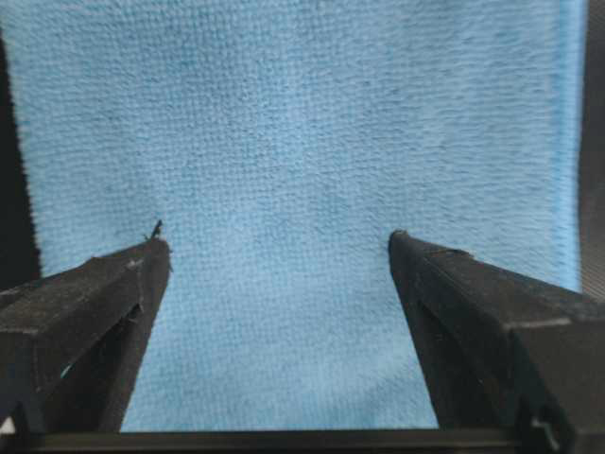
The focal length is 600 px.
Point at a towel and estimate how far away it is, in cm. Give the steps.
Pixel: (284, 124)
Endpoints: (32, 215), (574, 215)
Size in the image = 574 − 32 = 542 px
Physical size ≈ 15.9 cm
Depth = focal length × physical size / size in the image = 600 × 15.9 / 542 = 17.6 cm
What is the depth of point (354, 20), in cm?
16.3
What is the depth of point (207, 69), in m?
0.165
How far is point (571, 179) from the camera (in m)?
0.174
